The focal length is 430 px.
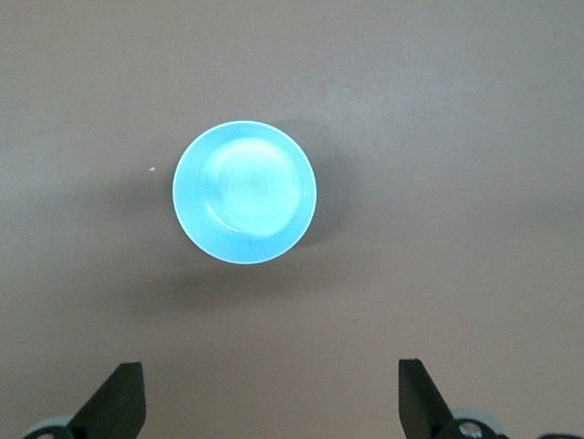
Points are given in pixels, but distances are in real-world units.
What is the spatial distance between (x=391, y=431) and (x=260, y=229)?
0.251m

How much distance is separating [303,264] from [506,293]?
0.204 m

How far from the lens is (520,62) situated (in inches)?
15.48

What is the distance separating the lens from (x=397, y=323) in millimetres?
432

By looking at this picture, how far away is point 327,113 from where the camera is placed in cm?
40.2

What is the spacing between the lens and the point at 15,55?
1.293 ft

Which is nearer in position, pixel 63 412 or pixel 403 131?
pixel 403 131

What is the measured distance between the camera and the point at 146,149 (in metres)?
0.407

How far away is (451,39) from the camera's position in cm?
39.1

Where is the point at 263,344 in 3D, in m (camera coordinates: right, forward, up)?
(-0.028, 0.436, -0.125)

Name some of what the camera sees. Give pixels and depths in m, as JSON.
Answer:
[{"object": "blue bowl", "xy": [244, 192], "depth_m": 0.413}]

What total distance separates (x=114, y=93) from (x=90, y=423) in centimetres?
34.9

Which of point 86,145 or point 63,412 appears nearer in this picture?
point 86,145

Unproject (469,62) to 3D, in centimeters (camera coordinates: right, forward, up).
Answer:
(16.5, 39.4, 14.6)

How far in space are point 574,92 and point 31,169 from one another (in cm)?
51.7

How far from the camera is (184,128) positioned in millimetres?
404

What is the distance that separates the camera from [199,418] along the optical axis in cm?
44.6
